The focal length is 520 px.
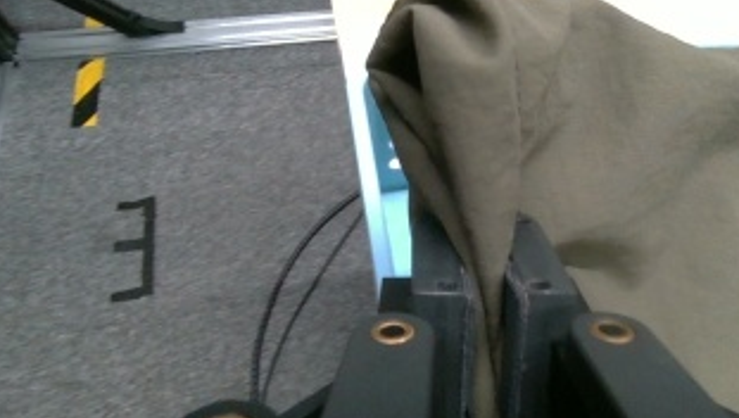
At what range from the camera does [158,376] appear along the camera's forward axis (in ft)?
2.776

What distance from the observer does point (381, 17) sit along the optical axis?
36.6 centimetres

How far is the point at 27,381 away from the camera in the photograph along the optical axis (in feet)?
2.777

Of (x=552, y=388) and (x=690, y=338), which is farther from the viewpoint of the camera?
(x=690, y=338)

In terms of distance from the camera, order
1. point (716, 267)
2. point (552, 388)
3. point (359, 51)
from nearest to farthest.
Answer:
point (552, 388) < point (716, 267) < point (359, 51)

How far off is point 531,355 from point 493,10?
0.059 m

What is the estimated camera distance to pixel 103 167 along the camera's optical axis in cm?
104.0

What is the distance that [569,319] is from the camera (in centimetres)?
7.5

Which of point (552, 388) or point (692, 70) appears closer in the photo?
point (552, 388)

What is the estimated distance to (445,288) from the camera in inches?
3.18

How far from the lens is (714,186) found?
158 millimetres

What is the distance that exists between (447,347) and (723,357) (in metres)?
0.115

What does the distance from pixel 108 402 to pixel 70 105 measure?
62.3cm

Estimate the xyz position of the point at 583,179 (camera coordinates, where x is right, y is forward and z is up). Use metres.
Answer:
(0.056, 0.129, 0.008)

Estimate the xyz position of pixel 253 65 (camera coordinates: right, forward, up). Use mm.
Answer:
(-252, 1168, 315)

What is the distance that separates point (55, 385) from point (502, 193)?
951 millimetres

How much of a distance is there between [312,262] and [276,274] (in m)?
0.065

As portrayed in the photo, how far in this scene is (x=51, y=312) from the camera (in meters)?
0.900

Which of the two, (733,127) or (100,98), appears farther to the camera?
(100,98)

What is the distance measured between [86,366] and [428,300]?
3.053 ft

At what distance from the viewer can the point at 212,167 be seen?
1037 millimetres

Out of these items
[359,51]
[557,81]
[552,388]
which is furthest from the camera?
[359,51]

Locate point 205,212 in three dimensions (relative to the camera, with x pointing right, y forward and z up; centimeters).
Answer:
(-30.0, 98.8, -0.7)
